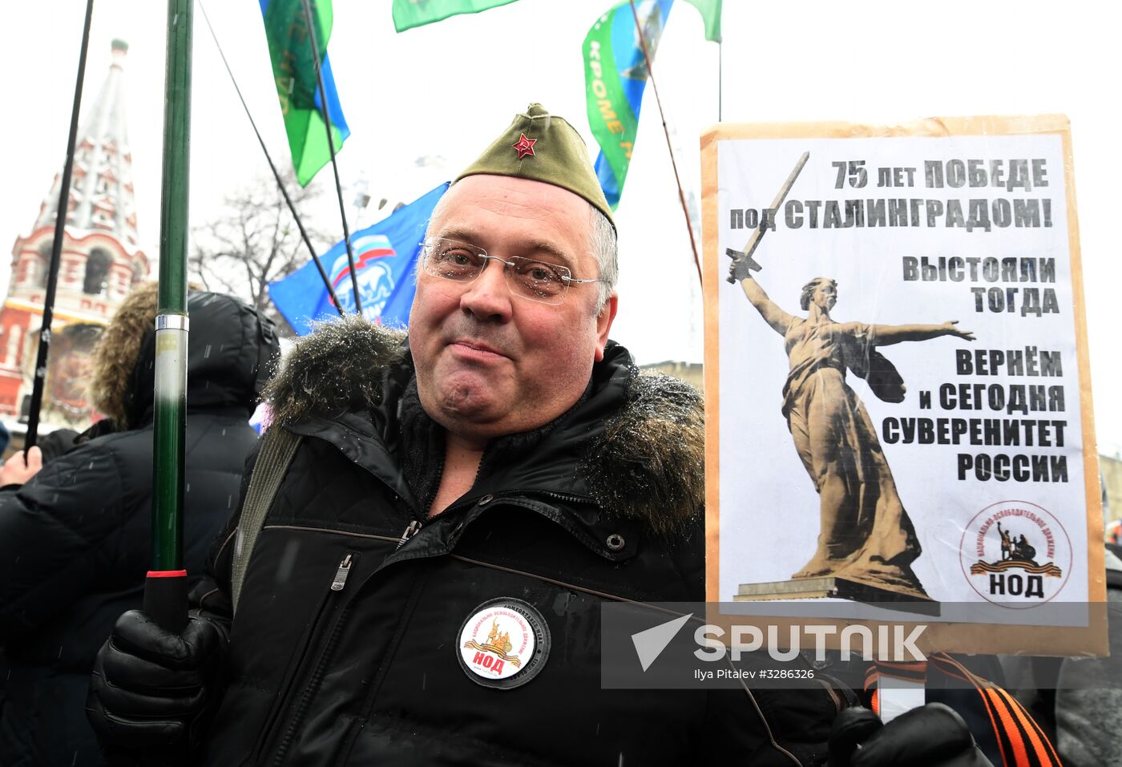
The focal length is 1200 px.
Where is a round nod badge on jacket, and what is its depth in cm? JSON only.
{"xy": [504, 643], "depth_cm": 86.6}
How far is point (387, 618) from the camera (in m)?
0.89
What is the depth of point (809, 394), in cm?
78.1
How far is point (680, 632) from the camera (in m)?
0.89
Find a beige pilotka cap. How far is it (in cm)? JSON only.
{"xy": [543, 156], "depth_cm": 105.6}
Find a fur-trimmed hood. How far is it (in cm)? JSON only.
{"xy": [608, 462], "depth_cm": 92.5}
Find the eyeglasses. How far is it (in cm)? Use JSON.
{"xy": [513, 269], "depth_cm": 100.4}
